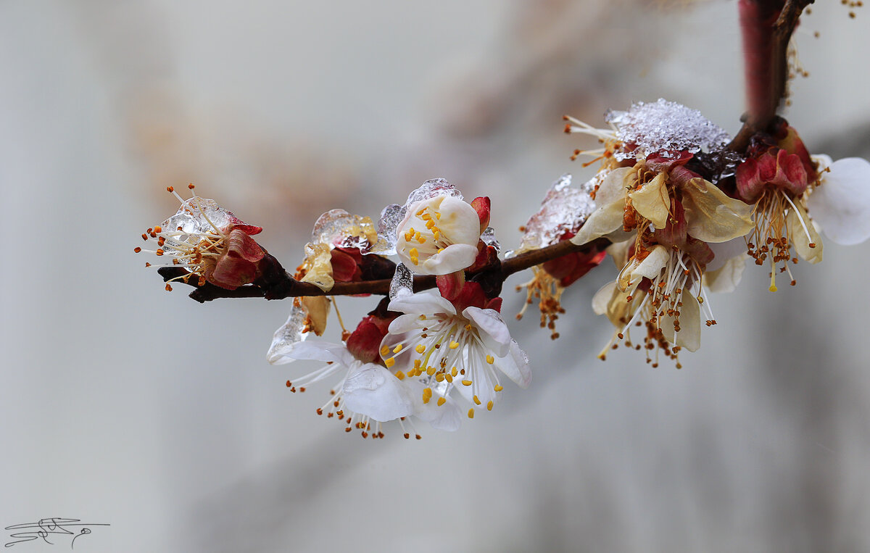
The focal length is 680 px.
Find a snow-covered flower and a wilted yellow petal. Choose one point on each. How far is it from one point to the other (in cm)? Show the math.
Snow-covered flower: pixel (452, 349), depth: about 11.1 cm
Wilted yellow petal: pixel (714, 213), depth: about 11.0 cm
Difference across the image: about 4.8 cm
Depth difference = 11.1 - 11.0 = 0.1 cm
Distance = sqrt(difference across the image^2 + depth difference^2) = sqrt(4.8^2 + 0.1^2) = 4.8 cm
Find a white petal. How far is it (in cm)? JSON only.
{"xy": [377, 394], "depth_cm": 10.7}
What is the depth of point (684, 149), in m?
0.115
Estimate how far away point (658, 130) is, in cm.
11.7
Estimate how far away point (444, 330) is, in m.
0.110
